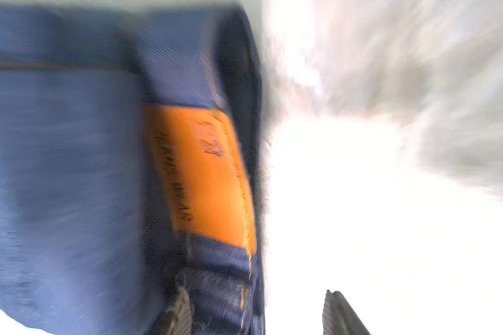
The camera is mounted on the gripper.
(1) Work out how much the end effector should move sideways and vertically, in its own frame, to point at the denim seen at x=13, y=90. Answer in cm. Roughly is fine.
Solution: left: 7 centimetres, up: 5 centimetres
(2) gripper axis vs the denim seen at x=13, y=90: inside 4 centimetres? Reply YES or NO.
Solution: NO
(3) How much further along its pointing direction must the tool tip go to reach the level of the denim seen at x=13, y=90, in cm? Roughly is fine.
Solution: 3 centimetres
